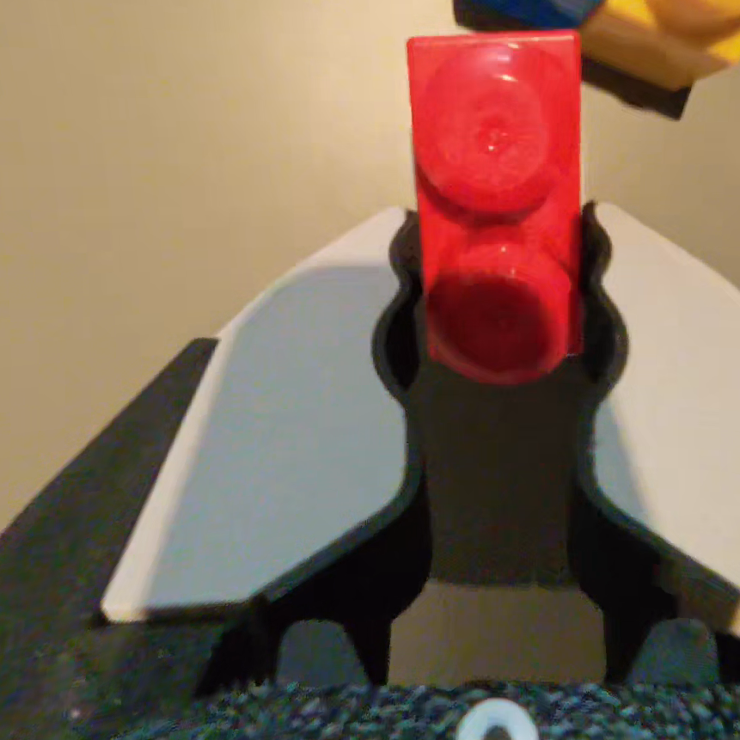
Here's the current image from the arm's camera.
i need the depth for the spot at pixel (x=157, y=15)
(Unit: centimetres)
16.7
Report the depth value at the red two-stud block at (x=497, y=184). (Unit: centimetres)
10.6
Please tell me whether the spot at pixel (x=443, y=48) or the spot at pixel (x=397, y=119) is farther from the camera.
spot at pixel (x=397, y=119)
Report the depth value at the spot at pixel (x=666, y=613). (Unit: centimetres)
6.8
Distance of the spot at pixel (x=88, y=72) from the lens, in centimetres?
17.2
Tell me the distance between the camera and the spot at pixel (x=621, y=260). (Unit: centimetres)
10.4
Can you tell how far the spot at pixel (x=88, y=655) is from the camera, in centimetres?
6.8
